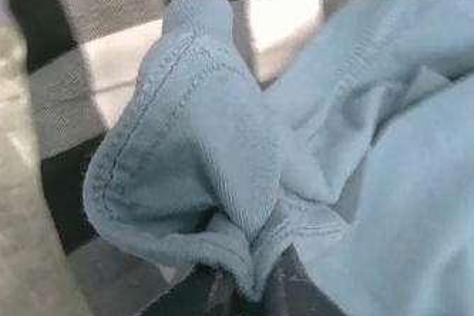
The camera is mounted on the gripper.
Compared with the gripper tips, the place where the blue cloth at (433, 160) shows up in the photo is higher.
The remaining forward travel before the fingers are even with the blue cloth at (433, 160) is 5.9 centimeters.
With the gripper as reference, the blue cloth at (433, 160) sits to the right.
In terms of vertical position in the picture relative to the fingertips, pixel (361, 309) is further down.
